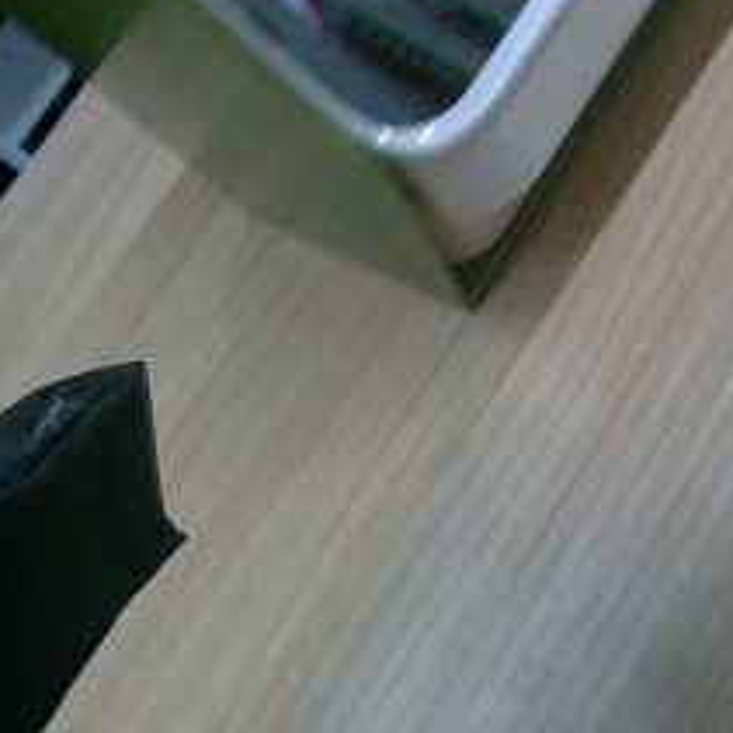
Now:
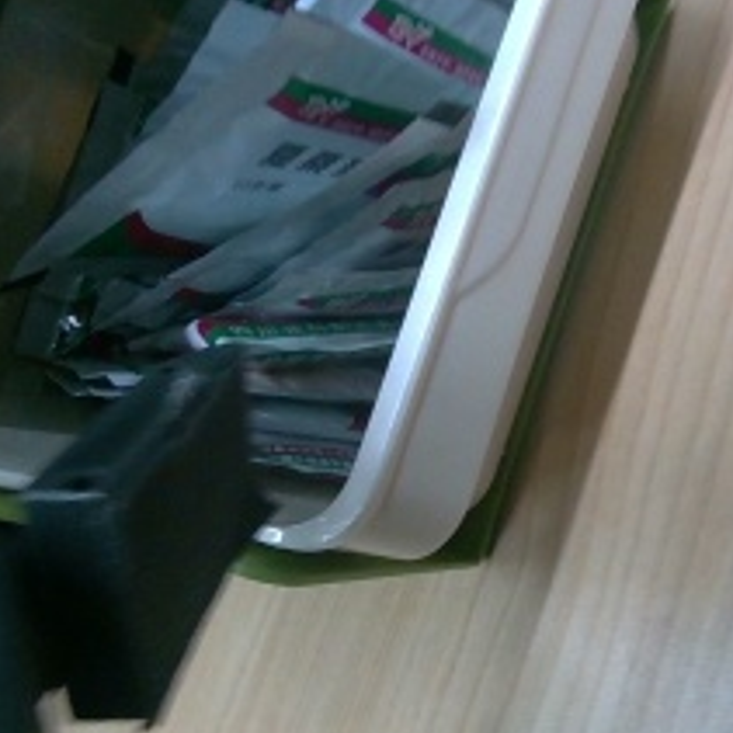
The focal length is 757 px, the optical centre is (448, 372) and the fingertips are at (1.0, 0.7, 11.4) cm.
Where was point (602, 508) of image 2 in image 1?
[601, 271]
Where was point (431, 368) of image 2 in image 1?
[560, 24]
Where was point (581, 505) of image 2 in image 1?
[581, 268]
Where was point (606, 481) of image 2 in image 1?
[609, 249]
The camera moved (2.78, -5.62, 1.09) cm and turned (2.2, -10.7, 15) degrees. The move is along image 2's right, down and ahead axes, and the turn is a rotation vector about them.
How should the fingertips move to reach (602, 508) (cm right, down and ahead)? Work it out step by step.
Same point in image 1: (601, 271)
Lens distortion: small
Corrected for the turn = (601, 271) rotated by (-2.2, 10.7, -15) degrees = (723, 239)
Disparity in y = 239 − 508 = -269 px
Pixels from centre = 239 − 372 = -133 px
Depth = (focal length × move down − pixels from centre × move ahead) ÷ disparity = (757 × (-5.62) − (-133) × 1.09) ÷ (-269) = (-4254.34 − (-144.97)) ÷ (-269) = -4109.37 ÷ (-269) = 15.3 cm
Right of the camera = (x − centre x) × depth ÷ focal length = (602 − 448) × 15.3 ÷ 757 = 3.1 cm
Down from the camera = (y − centre y) × depth ÷ focal length = (508 − 372) × 15.3 ÷ 757 = 2.7 cm
From the fingertips = (right, down, depth) − fingertips = (3.1, 2.7, 15.3) − (1.0, 0.7, 11.4) = (2.1, 2.0, 3.9) cm
Between the fingers? no
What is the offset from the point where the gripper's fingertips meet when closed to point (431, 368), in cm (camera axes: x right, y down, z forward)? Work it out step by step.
Same point in image 1: (560, 24)
Lens distortion: small
Corrected for the turn = (560, 24) rotated by (-2.2, 10.7, -15) degrees = (611, 11)
Disparity in y = 11 − 368 = -357 px
Pixels from centre = 11 − 372 = -361 px
Depth = (focal length × move down − pixels from centre × move ahead) ÷ disparity = (757 × (-5.62) − (-361) × 1.09) ÷ (-357) = (-4254.34 − (-393.49)) ÷ (-357) = -3860.85 ÷ (-357) = 10.8 cm
Right of the camera = (x − centre x) × depth ÷ focal length = (431 − 448) × 10.8 ÷ 757 = -0.2 cm
Down from the camera = (y − centre y) × depth ÷ focal length = (368 − 372) × 10.8 ÷ 757 = -0.1 cm
From the fingertips = (right, down, depth) − fingertips = (-0.2, -0.1, 10.8) − (1.0, 0.7, 11.4) = (-1.2, -0.8, -0.6) cm
Between the fingers? yes
